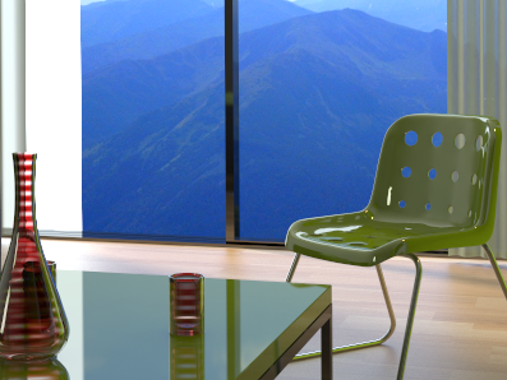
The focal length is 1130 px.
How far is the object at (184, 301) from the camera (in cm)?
240.1
